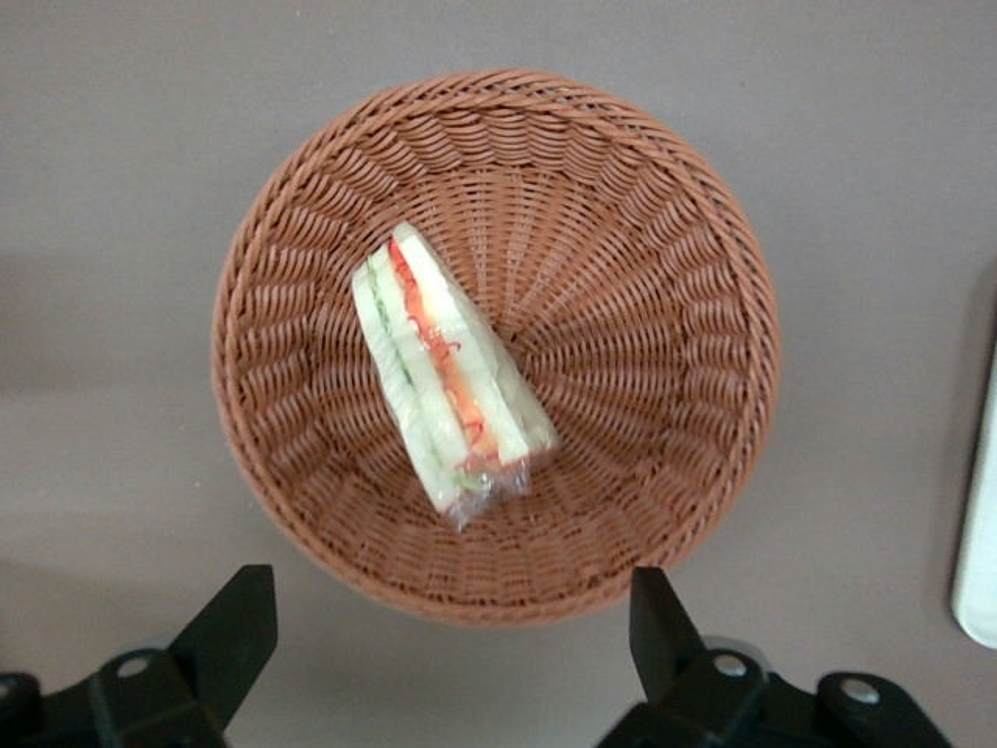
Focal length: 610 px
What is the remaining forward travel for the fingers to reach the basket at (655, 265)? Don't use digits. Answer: nineteen centimetres
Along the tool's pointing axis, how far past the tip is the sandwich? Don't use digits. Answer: eleven centimetres
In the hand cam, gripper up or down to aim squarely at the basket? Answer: up
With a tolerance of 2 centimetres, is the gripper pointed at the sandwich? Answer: nope
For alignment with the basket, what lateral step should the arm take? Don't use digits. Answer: right ten centimetres
